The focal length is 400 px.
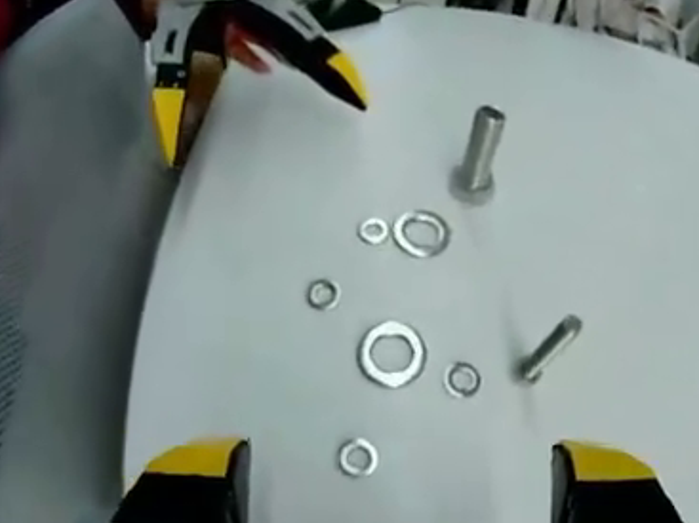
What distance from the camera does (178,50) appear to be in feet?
0.712

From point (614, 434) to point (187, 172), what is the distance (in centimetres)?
33.6

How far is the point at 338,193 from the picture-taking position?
0.889 ft

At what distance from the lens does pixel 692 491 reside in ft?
0.459

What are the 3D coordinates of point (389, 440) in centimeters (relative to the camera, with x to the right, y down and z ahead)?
(1.8, 8.5, 17.8)

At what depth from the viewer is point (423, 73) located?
37.2 cm

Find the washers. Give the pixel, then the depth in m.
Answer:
[389, 354], 0.203 m

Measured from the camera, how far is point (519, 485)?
0.525 ft

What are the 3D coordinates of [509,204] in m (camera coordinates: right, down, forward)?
(0.111, -0.040, 0.264)

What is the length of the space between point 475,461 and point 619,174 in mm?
274

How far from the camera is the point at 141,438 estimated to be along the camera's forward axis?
178 millimetres

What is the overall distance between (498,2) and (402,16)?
1751 mm

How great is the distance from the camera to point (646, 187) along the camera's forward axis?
0.281 m

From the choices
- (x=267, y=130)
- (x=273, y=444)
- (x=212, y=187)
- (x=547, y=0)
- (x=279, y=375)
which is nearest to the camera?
(x=273, y=444)

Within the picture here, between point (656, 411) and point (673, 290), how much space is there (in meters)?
0.099

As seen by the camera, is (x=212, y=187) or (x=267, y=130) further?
(x=267, y=130)

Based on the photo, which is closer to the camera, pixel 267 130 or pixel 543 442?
pixel 543 442

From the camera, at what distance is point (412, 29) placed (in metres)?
0.443
